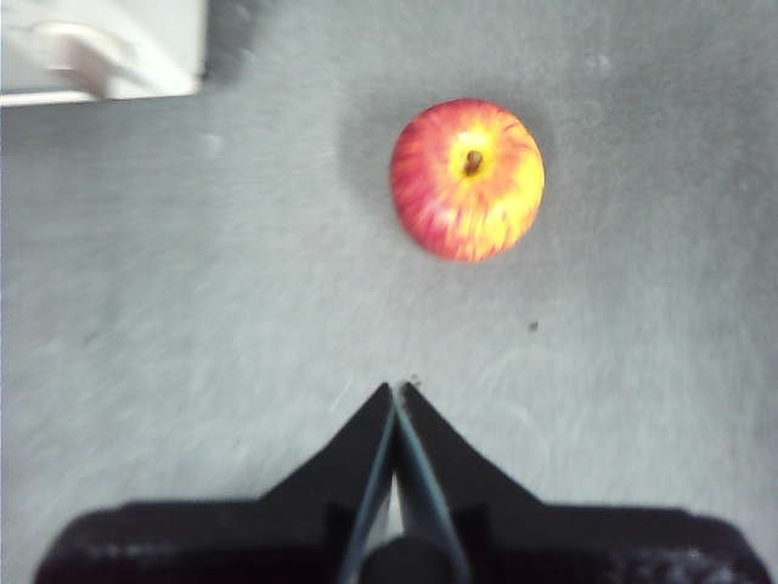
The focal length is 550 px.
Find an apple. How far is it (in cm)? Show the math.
Position in the image: (468, 181)
Edge pixels: (467, 99), (467, 260)
Size in the image = 260 - 99 = 161 px
Real size ≈ 7.4 cm
Depth = focal length * real size / size in the image = 550 * 7.4 / 161 = 25.3 cm
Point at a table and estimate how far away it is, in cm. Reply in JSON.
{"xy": [184, 305], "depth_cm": 30.9}
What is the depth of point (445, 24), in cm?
31.8
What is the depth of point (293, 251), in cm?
30.8
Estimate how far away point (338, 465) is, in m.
0.089
